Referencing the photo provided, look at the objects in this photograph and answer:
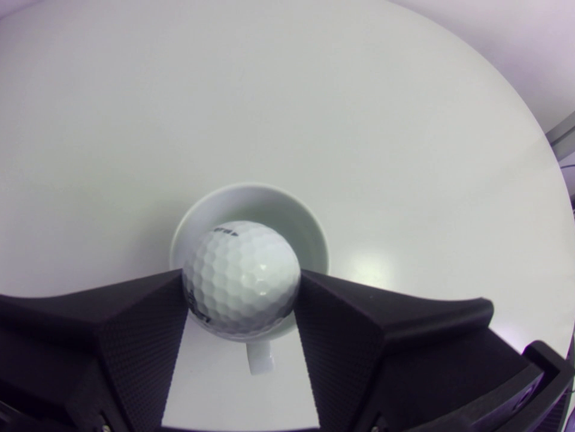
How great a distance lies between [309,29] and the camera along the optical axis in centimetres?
32.2

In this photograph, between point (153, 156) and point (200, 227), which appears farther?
point (153, 156)

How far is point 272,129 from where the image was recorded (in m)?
0.27

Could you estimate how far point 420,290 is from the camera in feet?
0.81

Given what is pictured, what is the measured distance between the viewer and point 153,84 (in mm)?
263

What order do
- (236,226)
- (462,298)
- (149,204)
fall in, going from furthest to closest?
(462,298) > (149,204) > (236,226)

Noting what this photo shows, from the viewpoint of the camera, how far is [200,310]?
0.11 metres

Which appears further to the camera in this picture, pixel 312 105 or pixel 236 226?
pixel 312 105

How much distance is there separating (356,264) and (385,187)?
0.09 m

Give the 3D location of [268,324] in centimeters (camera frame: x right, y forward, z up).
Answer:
(-0.8, 11.8, -5.0)

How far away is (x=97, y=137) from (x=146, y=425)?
28.3 centimetres

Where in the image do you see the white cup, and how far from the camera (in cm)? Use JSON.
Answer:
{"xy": [255, 204], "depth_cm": 15.1}

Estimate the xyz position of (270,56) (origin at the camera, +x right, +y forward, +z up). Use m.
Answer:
(-0.015, 0.296, 0.195)

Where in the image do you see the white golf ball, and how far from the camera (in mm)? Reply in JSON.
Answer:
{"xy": [240, 276], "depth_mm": 111}

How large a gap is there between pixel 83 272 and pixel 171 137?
0.527 ft

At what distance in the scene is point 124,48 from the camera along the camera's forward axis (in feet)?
0.90

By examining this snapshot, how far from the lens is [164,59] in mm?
275

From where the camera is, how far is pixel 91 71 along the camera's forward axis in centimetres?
25.9

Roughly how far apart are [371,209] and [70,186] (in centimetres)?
30.9
